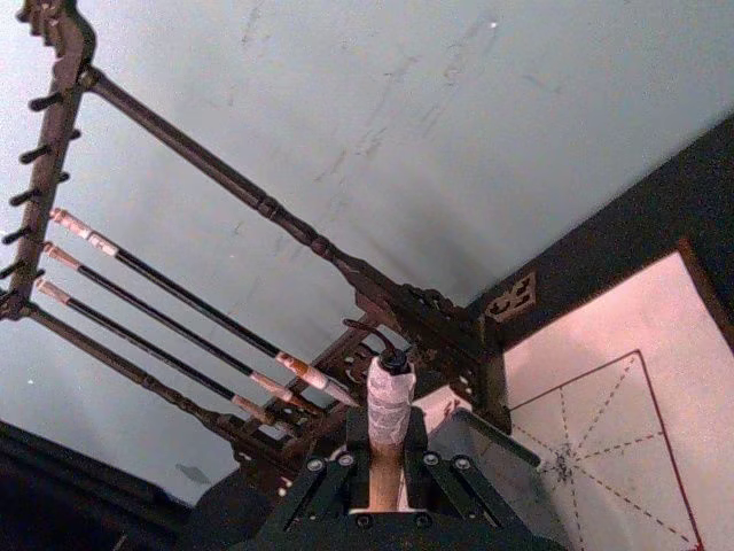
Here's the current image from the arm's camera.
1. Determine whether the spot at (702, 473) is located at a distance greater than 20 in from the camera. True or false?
False
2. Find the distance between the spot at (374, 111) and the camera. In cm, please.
I'd estimate 33.9 cm.
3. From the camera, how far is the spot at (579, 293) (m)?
That's 0.306 m.
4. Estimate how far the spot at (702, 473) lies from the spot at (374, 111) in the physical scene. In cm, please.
It comes to 28.8 cm.
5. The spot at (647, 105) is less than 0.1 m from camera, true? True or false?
False
